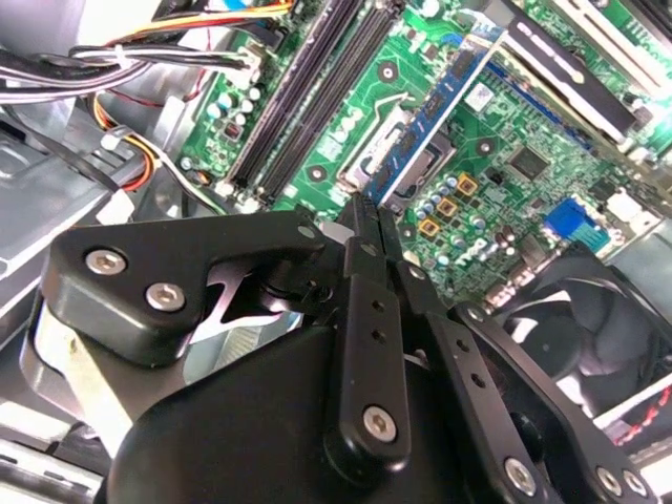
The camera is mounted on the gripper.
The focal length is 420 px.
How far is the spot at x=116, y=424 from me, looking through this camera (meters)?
Around 0.067 meters.
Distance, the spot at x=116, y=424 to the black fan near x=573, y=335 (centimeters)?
It's about 20.3 centimeters.
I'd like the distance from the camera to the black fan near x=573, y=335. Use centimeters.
About 20.1 centimeters.
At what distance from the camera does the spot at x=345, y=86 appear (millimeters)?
239 millimeters or so.
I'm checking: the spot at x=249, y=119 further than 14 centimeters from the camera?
yes
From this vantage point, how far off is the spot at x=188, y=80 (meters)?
About 0.258 meters from the camera.
